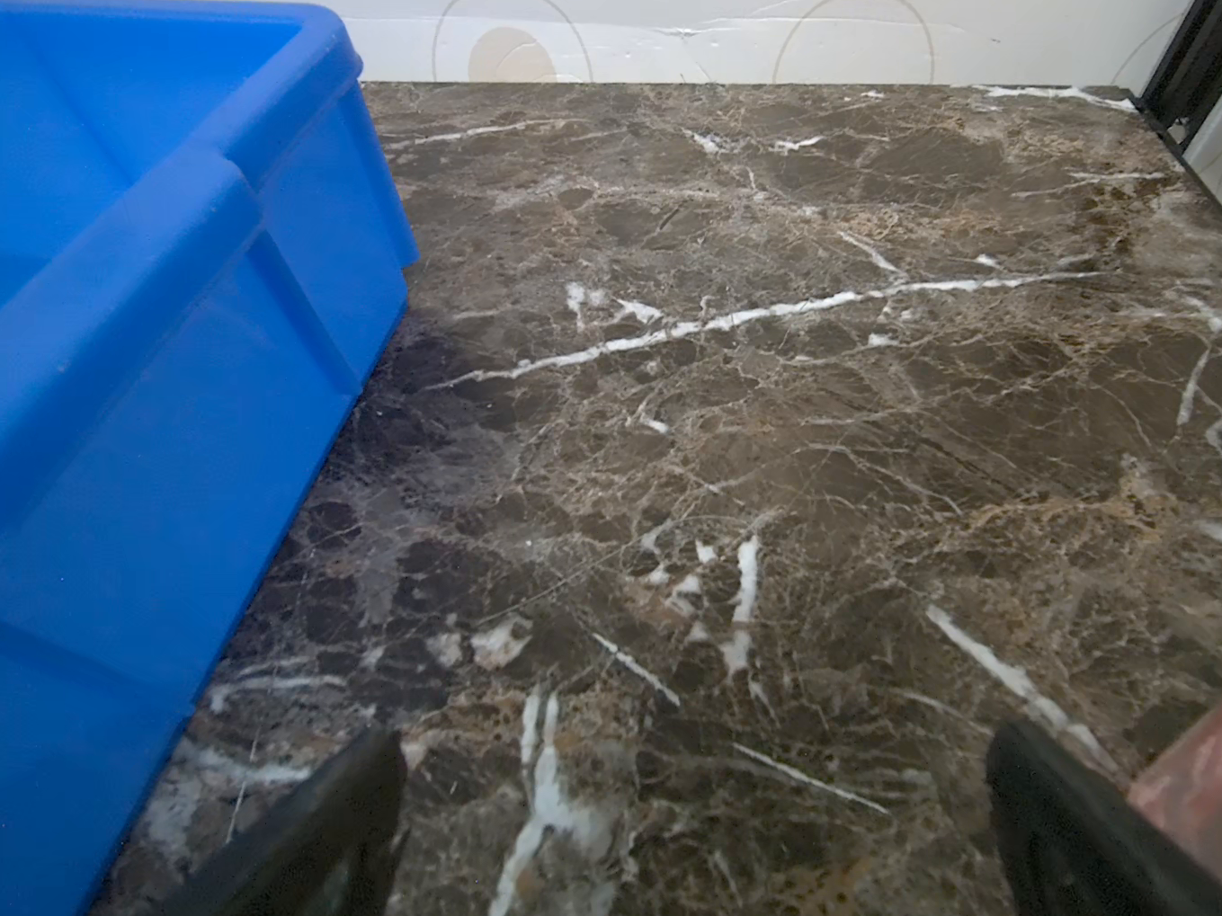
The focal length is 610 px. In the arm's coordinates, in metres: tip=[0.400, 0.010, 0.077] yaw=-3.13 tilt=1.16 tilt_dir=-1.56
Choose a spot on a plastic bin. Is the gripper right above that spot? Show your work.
Plastic bin: pixel (125, 247)
Spot straight below the gripper: (692, 824)
Error right in the picture: about -0.110 m
Error up in the picture: about 0.078 m
Picture right, in the arm's axes = (cos(yaw), sin(yaw)) = (cos(-3.13), sin(-3.13)) = (-1.000, -0.012)
Picture up, in the arm's axes = (-sin(yaw), cos(yaw)) = (0.012, -1.000)
Move = error right * picture right + error up * picture up = -0.110 * (-1.000, -0.012) + 0.078 * (0.012, -1.000) = (0.111, -0.077) m
Goal = tip + move = (0.400, 0.010) + (0.111, -0.077) = (0.511, -0.067) m
Distance to move = sqrt(0.111^2 + (-0.077)^2) = 0.135 m
Lined up (within 0.02 m)? 0.135 >= 0.02, so no
